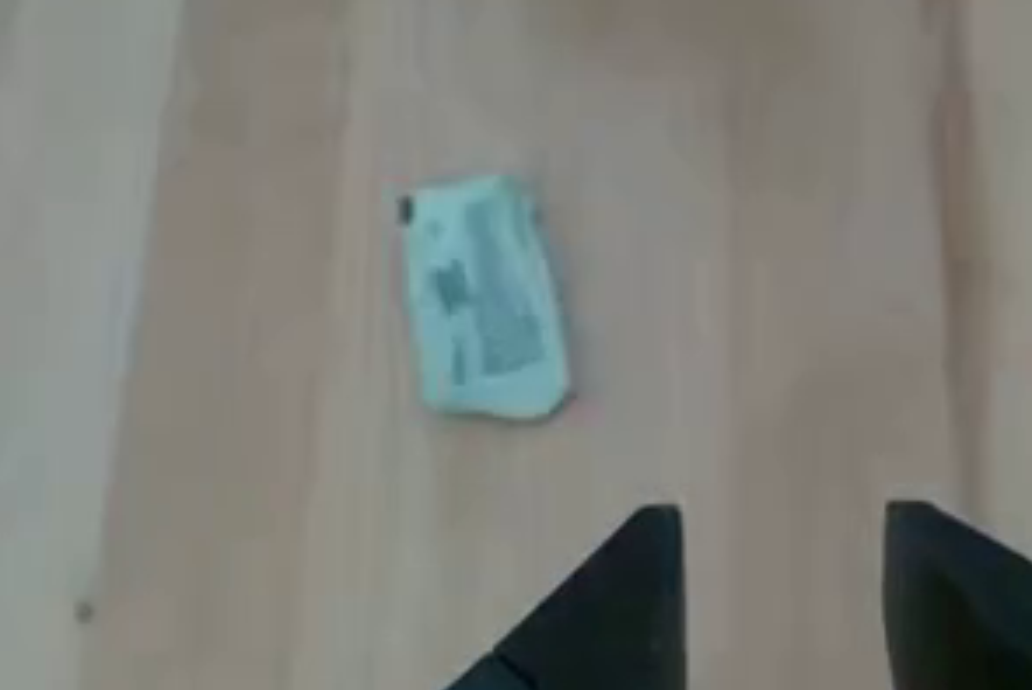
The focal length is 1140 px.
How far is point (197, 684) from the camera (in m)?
0.236
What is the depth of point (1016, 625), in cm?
7.8
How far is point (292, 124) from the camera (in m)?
0.276
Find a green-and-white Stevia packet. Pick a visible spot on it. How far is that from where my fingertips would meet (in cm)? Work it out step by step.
Where the fingertips would meet: at (775, 541), depth ≈ 11.0 cm
Green-and-white Stevia packet: at (477, 271), depth ≈ 25.7 cm
Forward = object depth - fingertip depth = 25.7 - 11.0 = 14.7 cm
Right of the fingertips ≈ -5.4 cm
Down from the fingertips ≈ -3.5 cm
Total distance = √(forward² + right² + down²) = √(14.7² + (-5.4)² + (-3.5)²) = 16.0 cm
